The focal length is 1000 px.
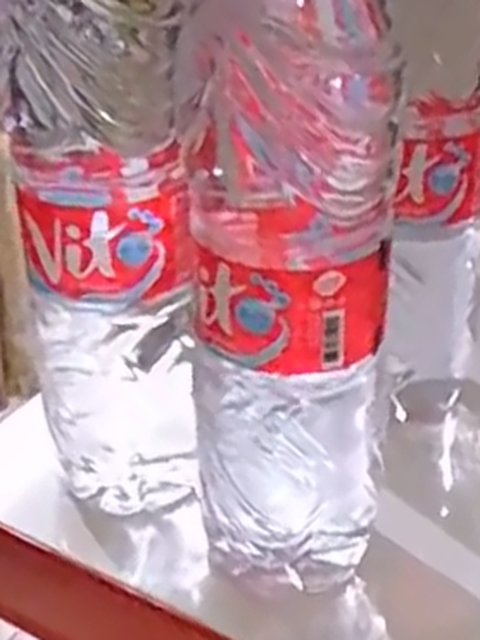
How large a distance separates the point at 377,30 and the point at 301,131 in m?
0.032

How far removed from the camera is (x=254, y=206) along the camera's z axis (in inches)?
10.26

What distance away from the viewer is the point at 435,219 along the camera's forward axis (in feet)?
1.189

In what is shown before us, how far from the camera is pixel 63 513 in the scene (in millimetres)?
363

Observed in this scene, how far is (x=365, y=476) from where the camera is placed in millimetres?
337

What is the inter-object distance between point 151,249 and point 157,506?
108 mm

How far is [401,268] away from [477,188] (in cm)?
4.0

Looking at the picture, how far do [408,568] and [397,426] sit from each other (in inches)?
3.16

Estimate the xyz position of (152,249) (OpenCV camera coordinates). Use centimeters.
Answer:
(-2.7, -2.2, 31.4)

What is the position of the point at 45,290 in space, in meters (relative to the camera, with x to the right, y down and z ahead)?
(-0.063, -0.010, 0.326)

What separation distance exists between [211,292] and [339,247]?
40 mm

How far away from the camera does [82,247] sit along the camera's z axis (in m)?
0.308

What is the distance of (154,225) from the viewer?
12.25 inches

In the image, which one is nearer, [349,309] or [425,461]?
[349,309]

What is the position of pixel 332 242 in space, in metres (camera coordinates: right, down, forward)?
(0.025, -0.021, 0.266)

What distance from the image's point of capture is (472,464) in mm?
395

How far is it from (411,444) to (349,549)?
0.267ft

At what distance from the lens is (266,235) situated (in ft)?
0.863

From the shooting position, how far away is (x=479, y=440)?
408 mm
